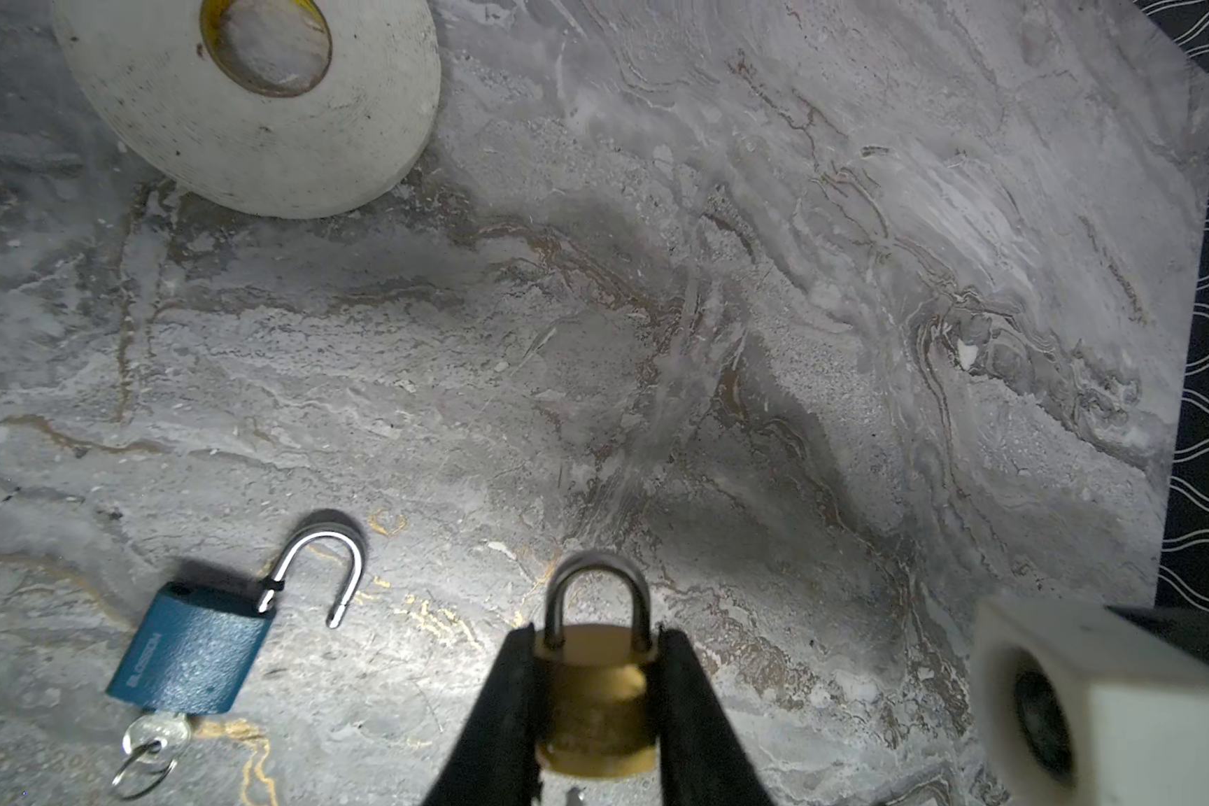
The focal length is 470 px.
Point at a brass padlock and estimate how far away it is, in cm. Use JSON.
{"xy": [595, 721], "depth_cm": 6.9}
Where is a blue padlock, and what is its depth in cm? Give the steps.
Position in the image: (199, 637)
Edges: (168, 584), (247, 673)
Size in the image = √((247 - 168)² + (673 - 584)²) = 119 px
True size ≈ 4.1 cm
Depth = focal length · true size / size in the image = 470 · 4.1 / 119 = 16.2 cm
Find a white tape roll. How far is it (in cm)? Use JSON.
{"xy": [301, 155], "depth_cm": 17.7}
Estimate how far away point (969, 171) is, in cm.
32.1
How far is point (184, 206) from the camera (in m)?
0.173
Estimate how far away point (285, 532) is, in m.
0.187
